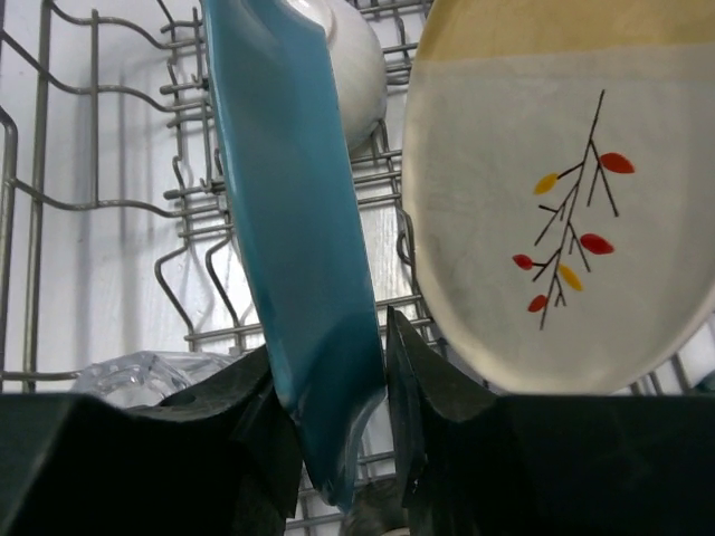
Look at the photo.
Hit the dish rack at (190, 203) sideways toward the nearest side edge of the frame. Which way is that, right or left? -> left
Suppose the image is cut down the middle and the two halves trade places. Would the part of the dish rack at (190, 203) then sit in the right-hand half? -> yes
